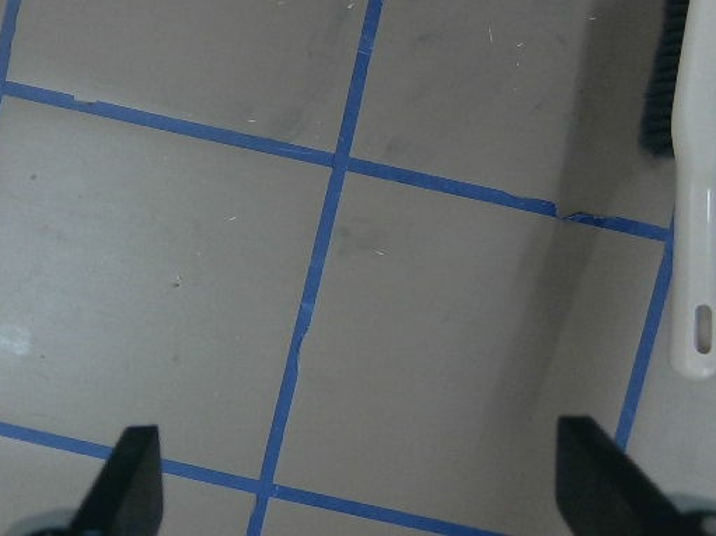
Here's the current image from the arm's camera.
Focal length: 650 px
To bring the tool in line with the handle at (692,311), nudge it right.
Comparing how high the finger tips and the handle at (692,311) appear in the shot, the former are lower.
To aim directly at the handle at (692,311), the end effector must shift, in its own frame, down.
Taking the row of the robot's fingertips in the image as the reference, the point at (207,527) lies below it.
